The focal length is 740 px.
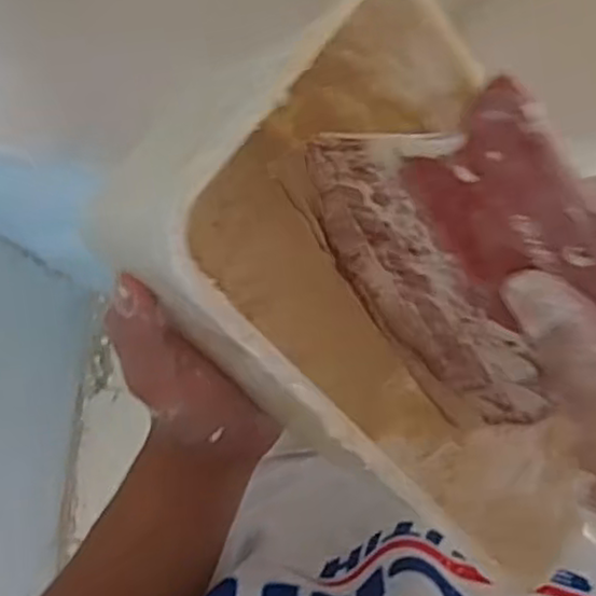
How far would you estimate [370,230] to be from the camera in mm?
247

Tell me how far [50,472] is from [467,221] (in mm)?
669

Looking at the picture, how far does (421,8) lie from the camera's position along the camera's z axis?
21.2 centimetres

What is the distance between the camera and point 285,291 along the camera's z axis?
0.35 m

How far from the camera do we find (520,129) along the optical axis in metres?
0.19

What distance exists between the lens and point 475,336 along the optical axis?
24.7 centimetres

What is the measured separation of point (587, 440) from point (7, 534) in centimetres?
66.1

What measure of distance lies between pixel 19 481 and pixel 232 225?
0.53m

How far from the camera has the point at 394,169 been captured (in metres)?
0.22

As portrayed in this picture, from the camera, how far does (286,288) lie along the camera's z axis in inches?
13.71

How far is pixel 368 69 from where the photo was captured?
24.6 centimetres

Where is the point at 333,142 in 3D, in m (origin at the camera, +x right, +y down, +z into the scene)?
(0.011, -0.048, 0.232)

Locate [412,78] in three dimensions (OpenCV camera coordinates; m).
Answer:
(0.035, -0.069, 0.235)

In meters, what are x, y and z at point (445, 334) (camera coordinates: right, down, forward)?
(0.050, 0.013, 0.256)

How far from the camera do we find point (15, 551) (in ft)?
2.35

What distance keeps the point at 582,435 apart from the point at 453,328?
0.210 ft
